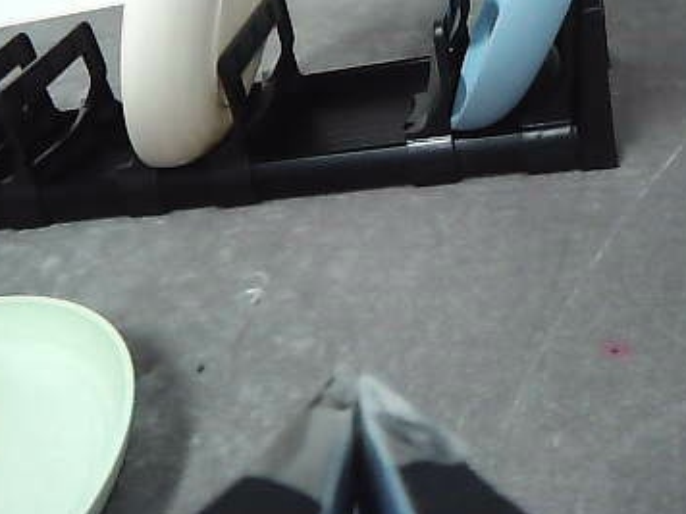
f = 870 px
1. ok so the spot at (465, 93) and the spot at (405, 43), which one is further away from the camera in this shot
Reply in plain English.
The spot at (405, 43) is further away.
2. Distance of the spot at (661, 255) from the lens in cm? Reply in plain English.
Looks like 33.4 cm.
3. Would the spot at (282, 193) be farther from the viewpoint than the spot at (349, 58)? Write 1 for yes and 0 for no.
0
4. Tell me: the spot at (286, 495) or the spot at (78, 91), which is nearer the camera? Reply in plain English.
The spot at (286, 495), it seems.
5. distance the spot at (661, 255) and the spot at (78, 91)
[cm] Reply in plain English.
41.7 cm
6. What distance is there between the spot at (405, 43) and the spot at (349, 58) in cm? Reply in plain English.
Looks like 3.9 cm.
